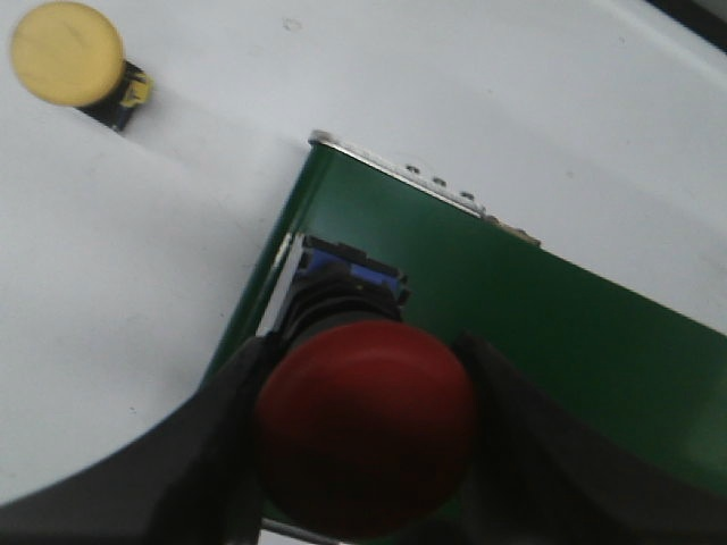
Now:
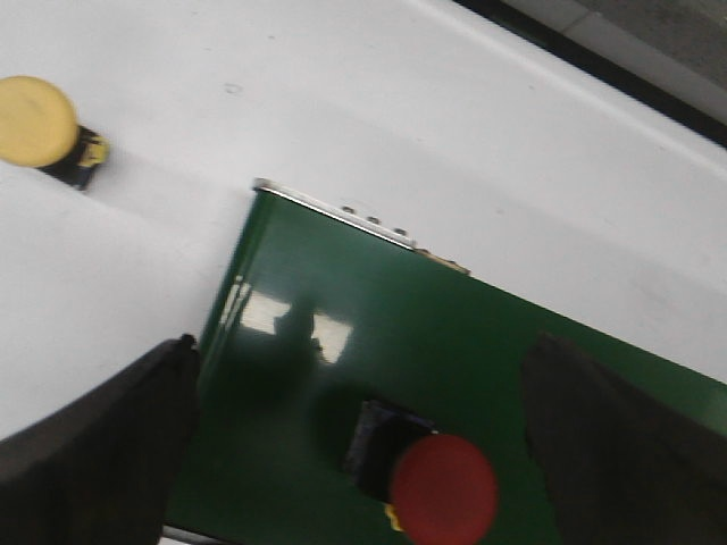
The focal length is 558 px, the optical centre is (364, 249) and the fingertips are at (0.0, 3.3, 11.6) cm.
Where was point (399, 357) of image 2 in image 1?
[458, 330]
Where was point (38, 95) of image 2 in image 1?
[83, 26]
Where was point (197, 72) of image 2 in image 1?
[253, 3]
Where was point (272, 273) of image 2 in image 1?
[324, 232]
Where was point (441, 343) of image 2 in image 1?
[504, 318]
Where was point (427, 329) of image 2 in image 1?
[490, 303]
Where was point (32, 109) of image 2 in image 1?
[75, 41]
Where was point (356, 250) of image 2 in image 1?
[419, 214]
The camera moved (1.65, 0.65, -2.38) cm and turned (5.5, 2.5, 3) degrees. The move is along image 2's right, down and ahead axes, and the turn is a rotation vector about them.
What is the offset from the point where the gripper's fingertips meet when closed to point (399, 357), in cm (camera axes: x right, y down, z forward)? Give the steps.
Match in image 1: (458, 330)
Lens distortion: small
Corrected for the turn = (458, 330) rotated by (-5.5, -2.5, -3) degrees = (440, 380)
Shift in x = 440 − 399 = 41 px
Pixels from centre = 440 − 364 = 76 px
Depth = (focal length × move right − pixels from centre × move ahead) / shift = (558 × 1.65 − 76 × (-2.38)) / 41 = (920.7 − (-180.88)) / 41 = 1101.58 / 41 = 26.9 cm
Right of the camera = (x − centre x) × depth / focal length = (399 − 364) × 26.9 / 558 = 1.7 cm
Down from the camera = (y − centre y) × depth / focal length = (357 − 249) × 26.9 / 558 = 5.2 cm
Offset = (right, down, depth) − fingertips = (1.7, 5.2, 26.9) − (0.0, 3.3, 11.6) = (1.7, 1.9, 15.3) cm
Between the fingers? no
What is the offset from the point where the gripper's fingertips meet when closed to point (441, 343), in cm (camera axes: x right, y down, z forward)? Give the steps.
Match in image 1: (504, 318)
Lens distortion: small
Corrected for the turn = (504, 318) rotated by (-5.5, -2.5, -3) degrees = (485, 365)
Shift in x = 485 − 441 = 44 px
Pixels from centre = 485 − 364 = 121 px
Depth = (focal length × move right − pixels from centre × move ahead) / shift = (558 × 1.65 − 121 × (-2.38)) / 44 = (920.7 − (-287.98)) / 44 = 1208.68 / 44 = 27.5 cm
Right of the camera = (x − centre x) × depth / focal length = (441 − 364) × 27.5 / 558 = 3.8 cm
Down from the camera = (y − centre y) × depth / focal length = (343 − 249) × 27.5 / 558 = 4.6 cm
Offset = (right, down, depth) − fingertips = (3.8, 4.6, 27.5) − (0.0, 3.3, 11.6) = (3.8, 1.3, 15.9) cm
Between the fingers? no
